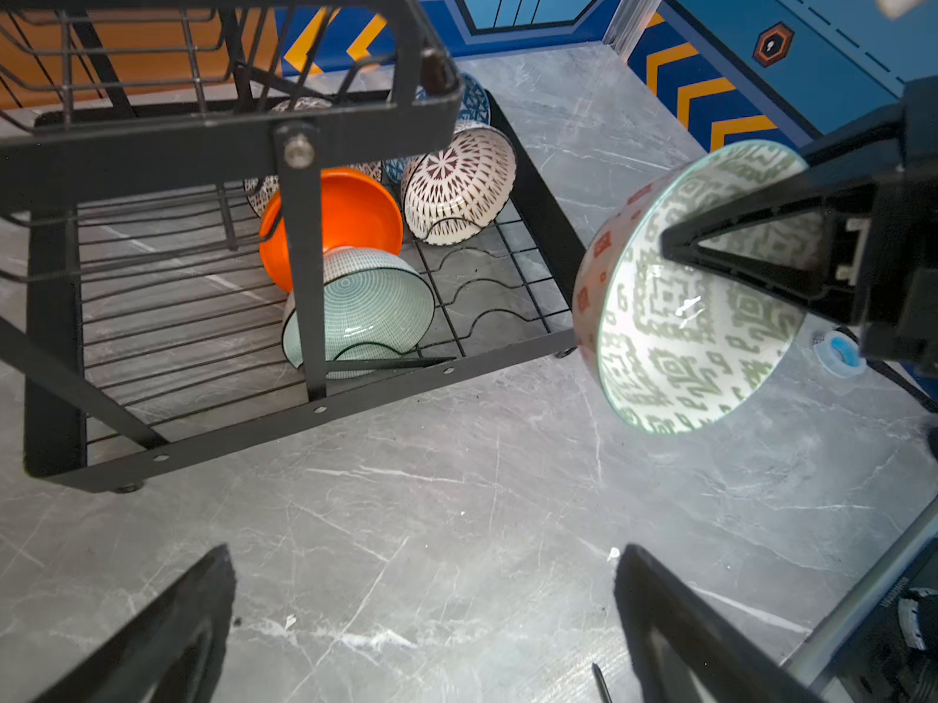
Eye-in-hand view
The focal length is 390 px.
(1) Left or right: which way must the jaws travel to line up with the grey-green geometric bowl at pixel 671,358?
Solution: right
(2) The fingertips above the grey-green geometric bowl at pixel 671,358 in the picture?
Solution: no
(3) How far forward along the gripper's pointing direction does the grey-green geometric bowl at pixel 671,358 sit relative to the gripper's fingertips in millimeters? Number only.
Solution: 120
